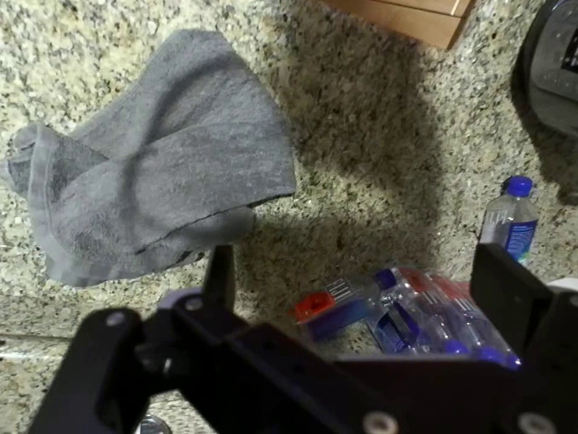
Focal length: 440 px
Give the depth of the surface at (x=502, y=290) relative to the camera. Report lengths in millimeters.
143 mm.
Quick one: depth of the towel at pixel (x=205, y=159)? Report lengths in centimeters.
47.6 cm.
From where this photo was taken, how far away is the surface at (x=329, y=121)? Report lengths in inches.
23.3 in.
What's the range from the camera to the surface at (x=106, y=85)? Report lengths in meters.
0.498 m.
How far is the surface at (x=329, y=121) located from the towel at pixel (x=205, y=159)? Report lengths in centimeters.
19.6 cm.
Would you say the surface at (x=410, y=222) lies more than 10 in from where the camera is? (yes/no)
Yes.
